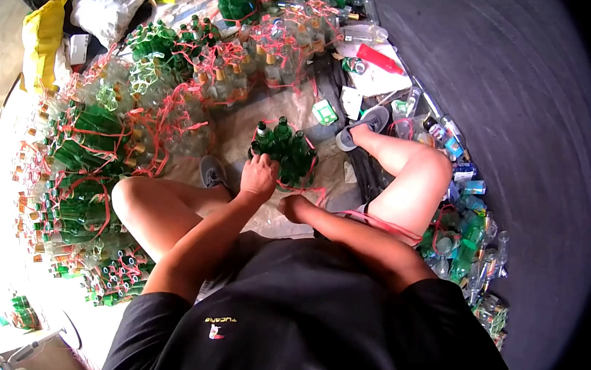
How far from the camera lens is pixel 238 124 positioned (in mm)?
907

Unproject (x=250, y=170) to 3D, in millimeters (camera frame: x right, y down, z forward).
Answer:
(-112, -35, 548)

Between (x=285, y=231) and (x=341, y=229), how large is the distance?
0.46 meters

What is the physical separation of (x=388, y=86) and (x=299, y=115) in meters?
0.47

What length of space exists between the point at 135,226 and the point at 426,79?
1.27 metres

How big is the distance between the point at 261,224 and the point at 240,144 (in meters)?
0.34

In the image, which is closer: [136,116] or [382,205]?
[382,205]

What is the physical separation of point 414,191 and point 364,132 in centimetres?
38.1

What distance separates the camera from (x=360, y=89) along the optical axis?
3.101 feet

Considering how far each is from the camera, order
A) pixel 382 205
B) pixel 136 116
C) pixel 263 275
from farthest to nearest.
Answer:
1. pixel 136 116
2. pixel 382 205
3. pixel 263 275

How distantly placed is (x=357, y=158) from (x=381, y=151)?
0.913 ft

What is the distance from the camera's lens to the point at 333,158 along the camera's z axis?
3.018 ft

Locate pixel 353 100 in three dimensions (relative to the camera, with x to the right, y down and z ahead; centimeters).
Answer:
(27.2, -37.8, 94.0)

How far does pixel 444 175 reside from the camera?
0.44 m

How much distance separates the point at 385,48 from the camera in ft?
3.04

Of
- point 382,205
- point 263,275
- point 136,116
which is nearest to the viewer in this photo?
point 263,275

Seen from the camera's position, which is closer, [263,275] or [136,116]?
[263,275]

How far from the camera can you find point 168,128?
0.66 metres

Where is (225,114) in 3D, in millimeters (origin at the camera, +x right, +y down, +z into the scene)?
(-303, -312, 910)

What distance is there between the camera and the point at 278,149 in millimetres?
752

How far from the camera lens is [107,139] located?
52.2 cm

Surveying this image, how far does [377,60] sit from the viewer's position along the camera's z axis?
2.960 feet
